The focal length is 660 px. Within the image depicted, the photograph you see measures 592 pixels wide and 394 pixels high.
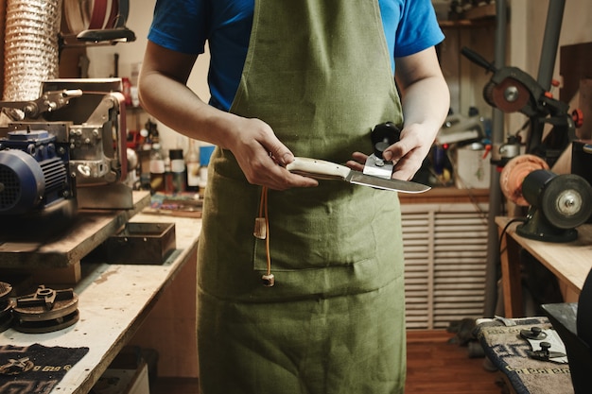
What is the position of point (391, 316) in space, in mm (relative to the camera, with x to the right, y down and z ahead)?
(206, 258, 1417)

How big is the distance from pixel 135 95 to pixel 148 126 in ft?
0.66

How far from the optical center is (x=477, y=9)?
3.58 metres

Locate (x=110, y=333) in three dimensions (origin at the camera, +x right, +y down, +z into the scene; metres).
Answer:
(-0.41, 0.30, 1.43)

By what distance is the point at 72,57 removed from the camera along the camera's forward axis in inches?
132

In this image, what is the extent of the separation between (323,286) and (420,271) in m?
2.39

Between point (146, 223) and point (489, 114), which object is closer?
point (146, 223)

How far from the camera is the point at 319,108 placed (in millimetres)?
1248

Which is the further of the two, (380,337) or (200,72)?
(200,72)

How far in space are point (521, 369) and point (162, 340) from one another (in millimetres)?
1830

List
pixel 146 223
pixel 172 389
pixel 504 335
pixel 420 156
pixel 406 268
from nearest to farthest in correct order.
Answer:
pixel 420 156 → pixel 504 335 → pixel 146 223 → pixel 172 389 → pixel 406 268

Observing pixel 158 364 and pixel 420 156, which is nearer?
pixel 420 156

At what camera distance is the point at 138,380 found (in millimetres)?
2055

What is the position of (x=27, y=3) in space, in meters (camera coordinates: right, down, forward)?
(-0.82, -0.59, 2.00)

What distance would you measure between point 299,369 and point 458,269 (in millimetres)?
2425

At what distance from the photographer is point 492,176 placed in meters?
3.25

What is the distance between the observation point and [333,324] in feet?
4.40

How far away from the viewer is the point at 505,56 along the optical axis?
3.39 meters

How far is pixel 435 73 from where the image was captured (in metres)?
1.43

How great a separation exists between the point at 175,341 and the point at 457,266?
1594 millimetres

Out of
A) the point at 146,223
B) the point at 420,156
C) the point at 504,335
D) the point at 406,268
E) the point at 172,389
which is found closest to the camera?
the point at 420,156

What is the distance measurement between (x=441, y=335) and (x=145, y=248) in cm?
220

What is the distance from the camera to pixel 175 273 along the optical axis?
195 centimetres
